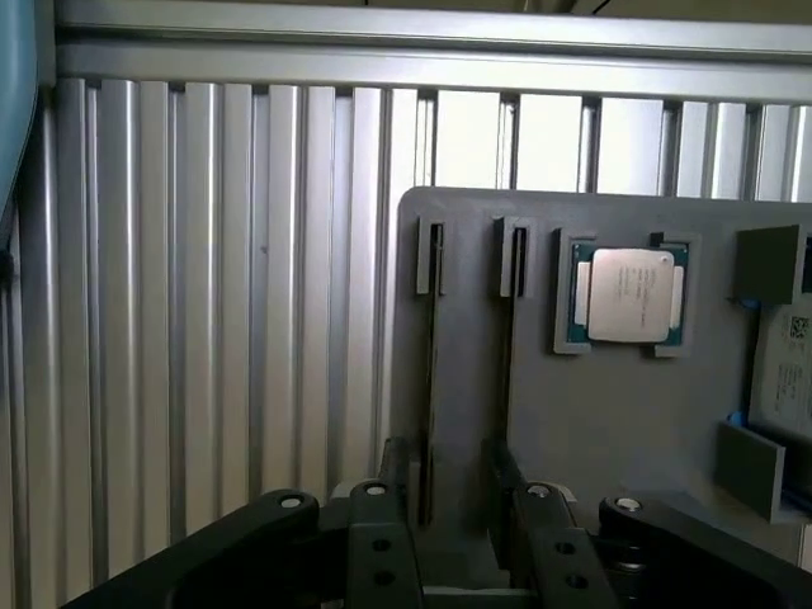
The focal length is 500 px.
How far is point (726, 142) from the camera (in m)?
0.24
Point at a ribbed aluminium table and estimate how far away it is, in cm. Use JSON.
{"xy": [192, 317], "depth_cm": 24.6}
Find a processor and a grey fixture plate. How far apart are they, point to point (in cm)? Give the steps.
Processor: at (626, 293), depth ~ 22.5 cm
Grey fixture plate: at (609, 419), depth ~ 24.2 cm
Difference in the image plane ~ 6.1 cm
Depth difference = 24.2 - 22.5 = 1.7 cm
Straight-line distance = sqrt(difference in the image plane**2 + depth difference**2) = sqrt(6.1**2 + 1.7**2) = 6.3 cm
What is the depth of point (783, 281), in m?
0.21
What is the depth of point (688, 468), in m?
0.24
